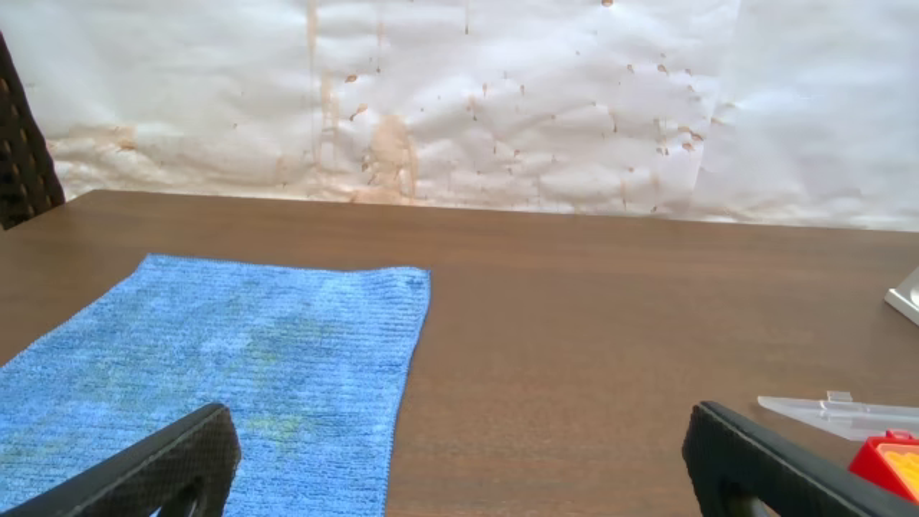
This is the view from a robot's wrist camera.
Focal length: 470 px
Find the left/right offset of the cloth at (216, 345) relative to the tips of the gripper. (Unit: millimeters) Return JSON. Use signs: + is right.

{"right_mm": -197}

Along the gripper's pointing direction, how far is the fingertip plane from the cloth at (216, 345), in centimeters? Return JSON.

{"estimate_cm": 21.1}

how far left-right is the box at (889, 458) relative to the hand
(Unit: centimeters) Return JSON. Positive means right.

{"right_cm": 20.9}

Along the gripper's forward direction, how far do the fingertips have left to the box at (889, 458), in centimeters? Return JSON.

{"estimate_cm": 10.2}

